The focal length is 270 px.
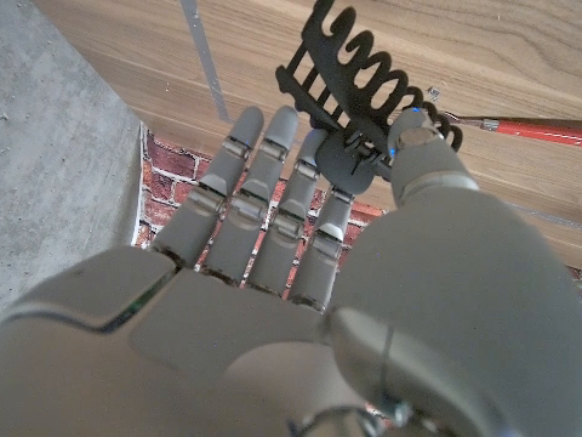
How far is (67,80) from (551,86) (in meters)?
0.598

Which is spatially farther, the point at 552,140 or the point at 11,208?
the point at 11,208

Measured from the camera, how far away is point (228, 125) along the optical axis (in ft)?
1.694

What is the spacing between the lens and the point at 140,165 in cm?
65.0

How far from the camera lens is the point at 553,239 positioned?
62.9cm

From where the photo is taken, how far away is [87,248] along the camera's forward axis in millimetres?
543

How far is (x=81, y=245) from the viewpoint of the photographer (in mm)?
521

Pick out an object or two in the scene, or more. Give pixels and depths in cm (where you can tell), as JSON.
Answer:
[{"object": "black toothed hair clip", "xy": [354, 73]}, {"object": "red handle", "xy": [529, 130], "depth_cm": 29.9}]

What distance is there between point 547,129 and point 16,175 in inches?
25.45

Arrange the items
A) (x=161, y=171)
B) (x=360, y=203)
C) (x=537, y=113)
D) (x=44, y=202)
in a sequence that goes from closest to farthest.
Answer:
(x=537, y=113), (x=44, y=202), (x=161, y=171), (x=360, y=203)

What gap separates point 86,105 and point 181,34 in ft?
0.856

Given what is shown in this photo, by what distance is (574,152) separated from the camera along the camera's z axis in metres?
0.332

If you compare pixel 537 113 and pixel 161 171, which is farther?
pixel 161 171

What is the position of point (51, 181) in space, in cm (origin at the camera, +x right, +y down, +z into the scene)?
(-38.3, -5.4, 41.6)

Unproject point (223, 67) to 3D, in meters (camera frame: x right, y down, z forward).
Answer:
(-0.088, -0.179, 0.350)

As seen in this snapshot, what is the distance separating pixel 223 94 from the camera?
0.413 meters

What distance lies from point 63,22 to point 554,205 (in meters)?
0.782

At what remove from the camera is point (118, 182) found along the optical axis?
1.930 feet
